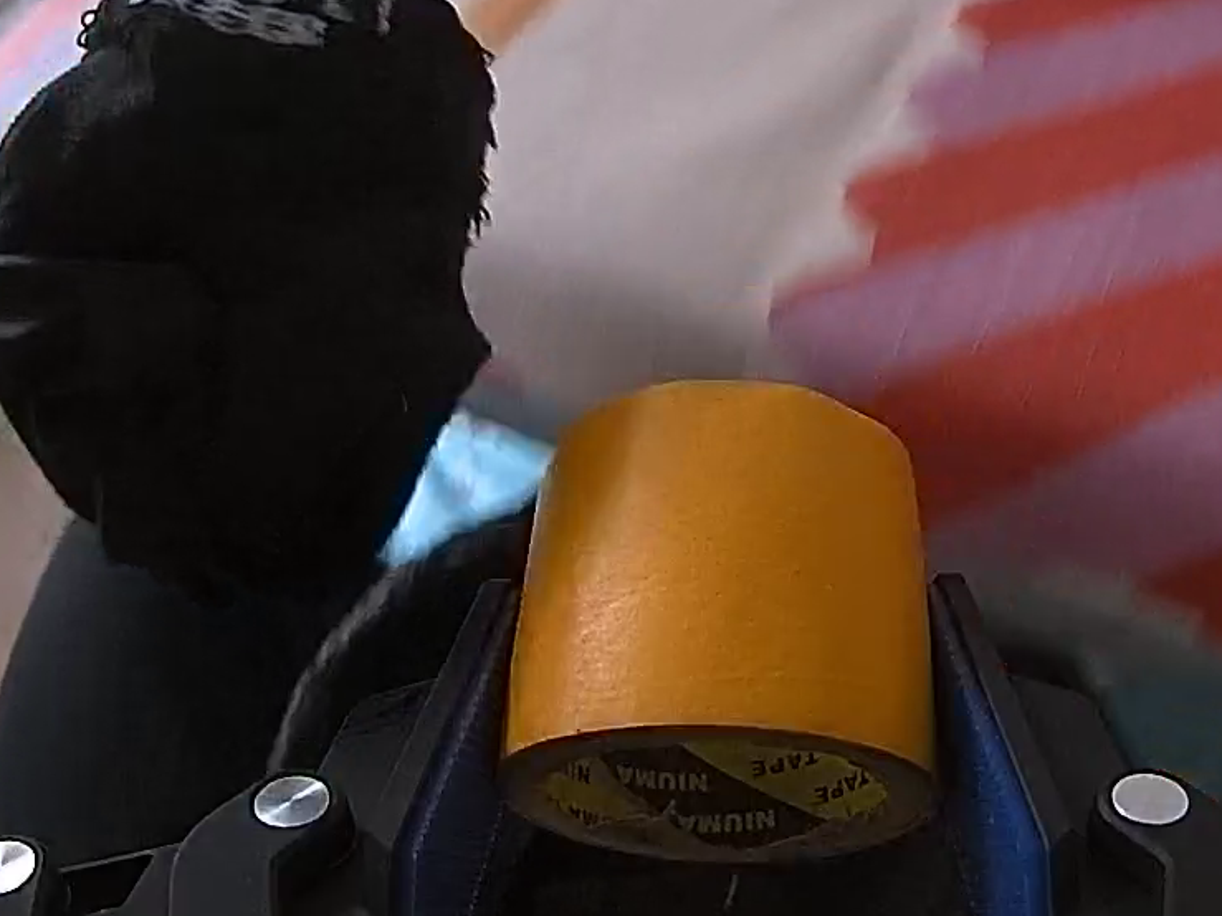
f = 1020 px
Could you tell me the width of the yellow tape roll at (720,642) (centimetres)? Answer: 4.2 cm
What depth does the camera see the yellow tape roll at (720,642) at (centimetres)? Answer: 9.0 cm
